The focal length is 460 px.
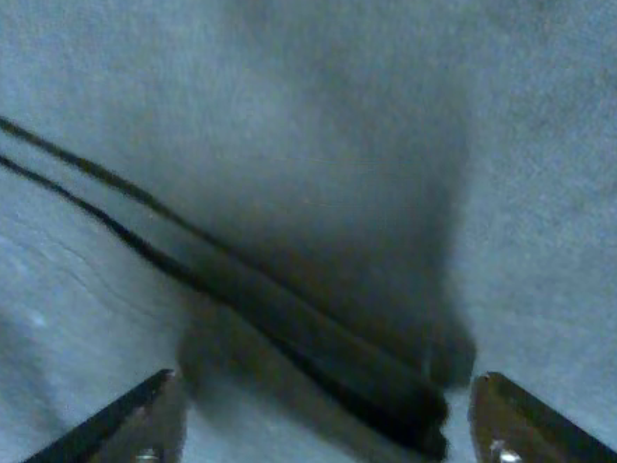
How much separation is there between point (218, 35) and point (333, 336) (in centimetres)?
6.5

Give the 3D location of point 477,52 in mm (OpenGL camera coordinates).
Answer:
(28, 30, -74)

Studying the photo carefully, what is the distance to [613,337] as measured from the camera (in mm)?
89

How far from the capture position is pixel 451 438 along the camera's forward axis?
104mm

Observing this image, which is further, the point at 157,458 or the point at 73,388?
the point at 73,388

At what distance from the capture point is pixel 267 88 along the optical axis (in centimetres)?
7.9

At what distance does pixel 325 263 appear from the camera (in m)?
0.091

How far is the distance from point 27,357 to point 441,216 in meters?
0.103

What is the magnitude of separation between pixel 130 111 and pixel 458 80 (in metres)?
0.059

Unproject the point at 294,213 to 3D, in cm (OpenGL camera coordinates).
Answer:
(-0.3, 0.4, -8.8)

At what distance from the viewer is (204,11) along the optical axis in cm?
8.0

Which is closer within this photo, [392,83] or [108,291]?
[392,83]

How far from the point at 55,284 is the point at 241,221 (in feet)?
0.159

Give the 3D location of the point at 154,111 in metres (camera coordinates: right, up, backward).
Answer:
(-0.028, 0.022, -0.085)

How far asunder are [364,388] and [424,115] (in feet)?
0.205

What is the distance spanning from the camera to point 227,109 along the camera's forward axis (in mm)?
82

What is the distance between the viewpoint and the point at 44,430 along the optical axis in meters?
0.119

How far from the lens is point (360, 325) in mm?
96

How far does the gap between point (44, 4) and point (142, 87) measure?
0.023 metres

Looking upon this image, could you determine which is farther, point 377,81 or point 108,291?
point 108,291

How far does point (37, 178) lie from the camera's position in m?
0.097
